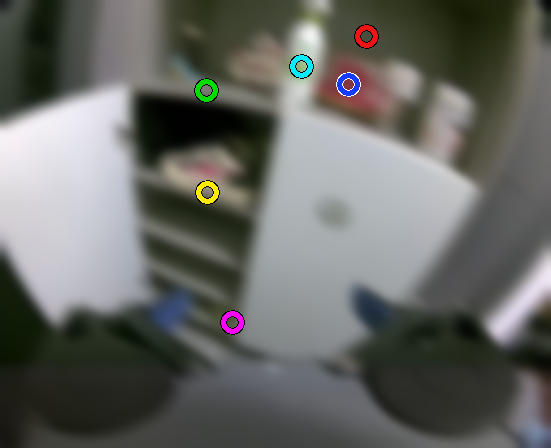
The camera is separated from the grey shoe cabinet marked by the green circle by 448 millimeters.
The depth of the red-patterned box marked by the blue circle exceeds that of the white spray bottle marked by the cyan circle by 124 millimeters.
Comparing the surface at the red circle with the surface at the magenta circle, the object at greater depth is the surface at the magenta circle.
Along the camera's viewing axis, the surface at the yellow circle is 539 millimeters out.
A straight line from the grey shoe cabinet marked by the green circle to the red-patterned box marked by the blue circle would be 316 millimeters long.
